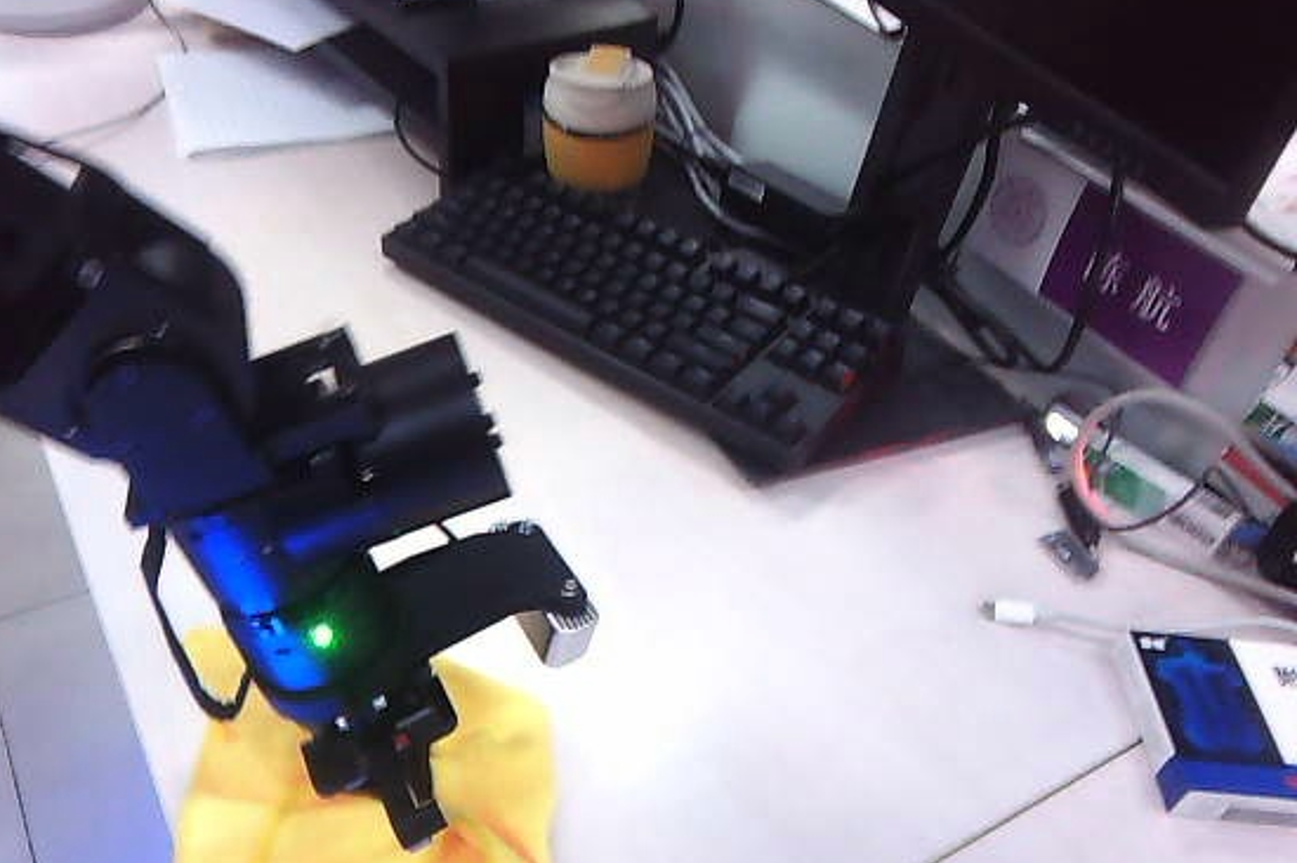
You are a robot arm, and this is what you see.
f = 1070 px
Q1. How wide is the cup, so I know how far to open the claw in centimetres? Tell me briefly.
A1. To grasp the cup, the gripper must open about 8.4 centimetres.

